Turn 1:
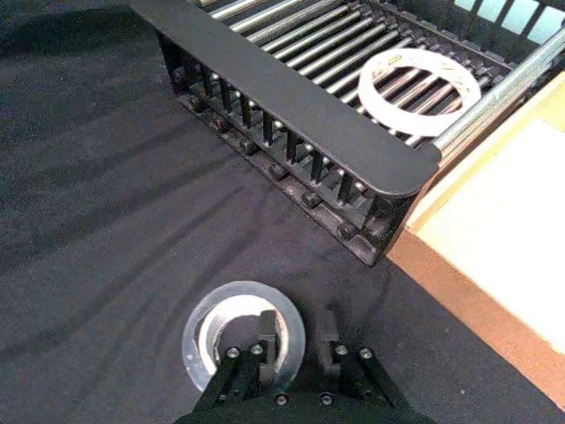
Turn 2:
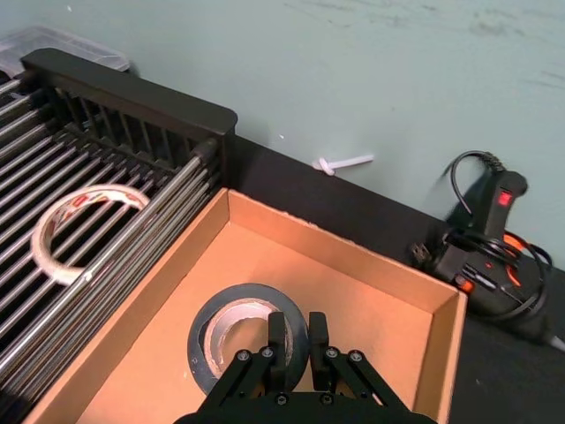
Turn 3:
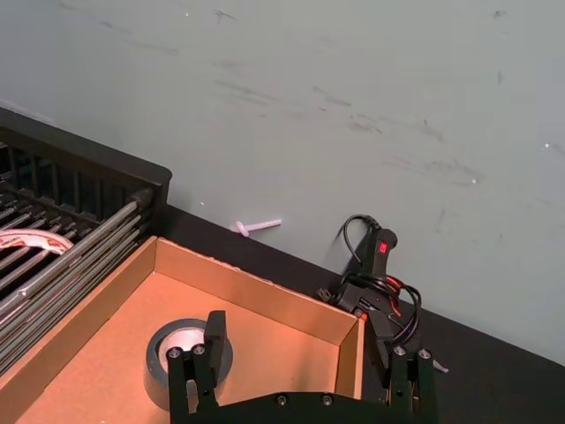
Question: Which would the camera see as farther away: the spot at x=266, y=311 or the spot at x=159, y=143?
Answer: spot at x=159, y=143

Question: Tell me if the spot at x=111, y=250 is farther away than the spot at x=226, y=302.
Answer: No

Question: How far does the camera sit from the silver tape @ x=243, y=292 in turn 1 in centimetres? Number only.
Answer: 19.2

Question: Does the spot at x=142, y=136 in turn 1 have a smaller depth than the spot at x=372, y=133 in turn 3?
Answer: Yes

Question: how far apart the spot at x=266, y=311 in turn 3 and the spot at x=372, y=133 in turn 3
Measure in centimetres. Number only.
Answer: 19.6

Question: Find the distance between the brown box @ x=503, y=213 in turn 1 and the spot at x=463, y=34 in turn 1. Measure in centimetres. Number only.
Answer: 17.7

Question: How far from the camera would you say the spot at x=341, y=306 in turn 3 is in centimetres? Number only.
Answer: 31.1

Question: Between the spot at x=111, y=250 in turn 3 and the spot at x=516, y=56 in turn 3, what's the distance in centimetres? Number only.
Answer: 35.6

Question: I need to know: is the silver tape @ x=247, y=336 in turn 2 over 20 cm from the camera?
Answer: Yes

